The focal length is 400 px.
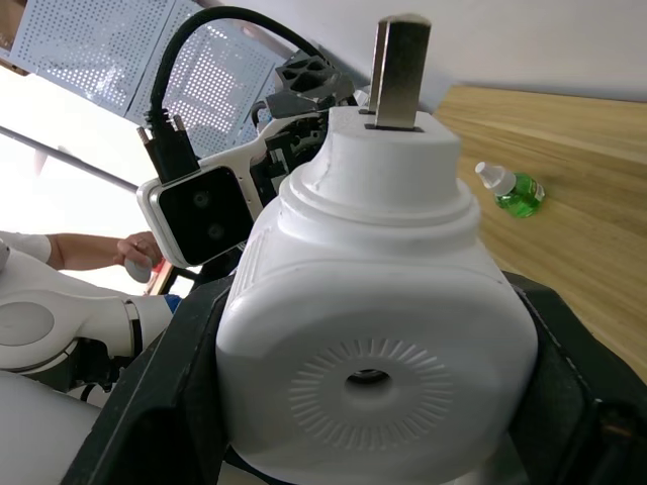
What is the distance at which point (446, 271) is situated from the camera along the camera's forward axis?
6.3 cm

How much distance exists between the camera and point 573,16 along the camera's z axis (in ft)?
1.062

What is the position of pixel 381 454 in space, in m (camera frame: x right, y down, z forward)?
(0.012, 0.043, 0.079)

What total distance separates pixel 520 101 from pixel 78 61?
3.473 feet

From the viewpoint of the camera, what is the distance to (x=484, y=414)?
2.84 inches

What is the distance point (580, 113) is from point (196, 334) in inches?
20.90

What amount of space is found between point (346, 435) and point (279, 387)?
0.020m

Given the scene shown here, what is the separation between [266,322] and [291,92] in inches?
6.63

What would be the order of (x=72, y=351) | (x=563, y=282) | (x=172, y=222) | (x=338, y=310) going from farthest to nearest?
(x=563, y=282), (x=72, y=351), (x=172, y=222), (x=338, y=310)

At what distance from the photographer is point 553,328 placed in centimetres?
6.7

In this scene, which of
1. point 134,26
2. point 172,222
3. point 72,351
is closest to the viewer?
point 172,222

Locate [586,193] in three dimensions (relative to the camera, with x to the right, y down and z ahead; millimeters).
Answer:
(278, -50, 414)

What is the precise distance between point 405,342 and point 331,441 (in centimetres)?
2.8

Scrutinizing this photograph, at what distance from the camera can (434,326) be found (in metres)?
0.064

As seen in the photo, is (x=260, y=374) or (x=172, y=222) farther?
(x=172, y=222)

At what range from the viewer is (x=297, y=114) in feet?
0.673

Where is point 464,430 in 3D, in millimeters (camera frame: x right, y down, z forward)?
(27, 36, 75)

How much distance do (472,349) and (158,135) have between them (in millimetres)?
173

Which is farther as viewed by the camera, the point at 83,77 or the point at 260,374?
the point at 83,77

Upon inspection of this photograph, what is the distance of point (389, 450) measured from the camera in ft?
0.259

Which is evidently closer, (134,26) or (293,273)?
(293,273)

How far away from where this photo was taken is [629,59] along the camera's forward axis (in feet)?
1.099

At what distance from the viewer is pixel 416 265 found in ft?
0.207
